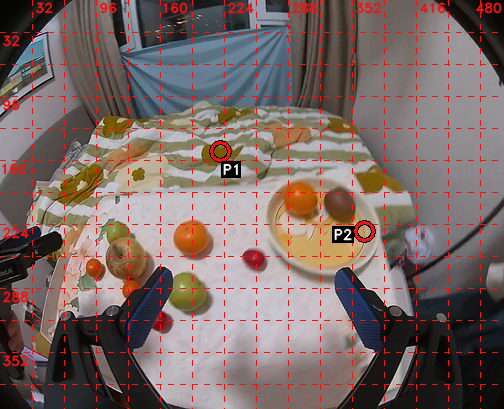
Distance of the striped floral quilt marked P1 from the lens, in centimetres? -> Around 75.8cm.
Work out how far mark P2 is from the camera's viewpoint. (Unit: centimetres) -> Estimated at 29.9cm.
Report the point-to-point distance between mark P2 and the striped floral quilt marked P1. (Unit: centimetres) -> About 63.7cm, straight-line.
